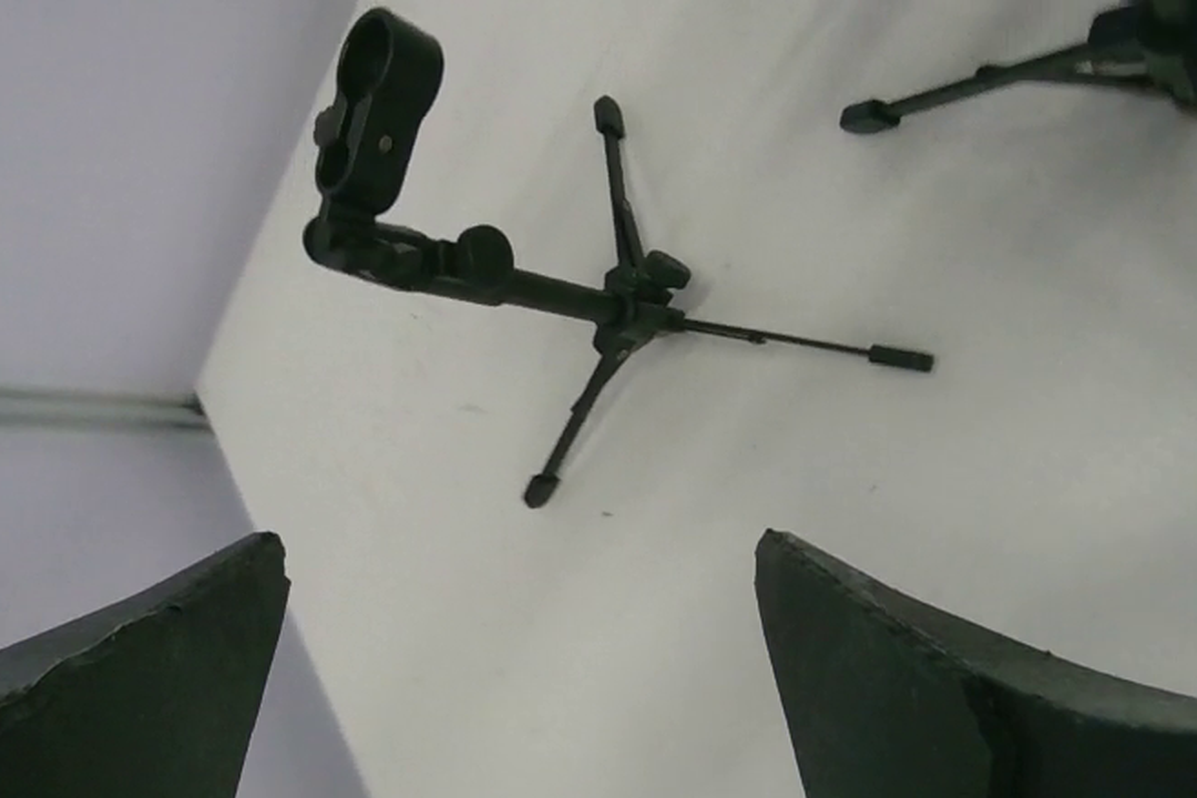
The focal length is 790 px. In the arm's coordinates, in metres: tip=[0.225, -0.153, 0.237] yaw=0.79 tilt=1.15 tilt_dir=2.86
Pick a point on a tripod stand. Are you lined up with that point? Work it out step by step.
Tripod stand: pixel (1174, 50)
Spot straight below the gripper: (944, 516)
Error right in the image ~ 0.078 m
Error up in the image ~ 0.126 m
Image right, in the arm's axes = (cos(yaw), sin(yaw)) = (cos(0.79), sin(0.79)) = (0.704, 0.710)
Image up, in the arm's axes = (-sin(yaw), cos(yaw)) = (-0.710, 0.704)
Move = error right * image right + error up * image up = 0.078 * (0.704, 0.710) + 0.126 * (-0.710, 0.704) = (-0.035, 0.144) m
New position = tip + move = (0.225, -0.153) + (-0.035, 0.144) = (0.190, -0.009) m
Distance to move = sqrt((-0.035)**2 + 0.144**2) = 0.148 m
Lined up (within 0.02 m)? 0.148 >= 0.02, so no
